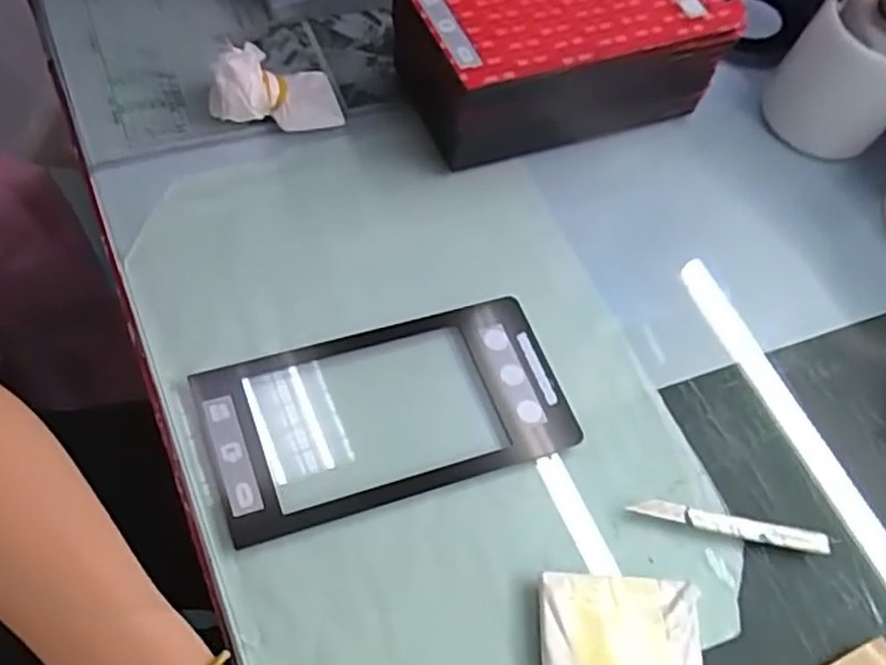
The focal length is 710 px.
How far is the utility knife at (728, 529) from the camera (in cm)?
38.1
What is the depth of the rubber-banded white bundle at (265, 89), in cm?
45.7
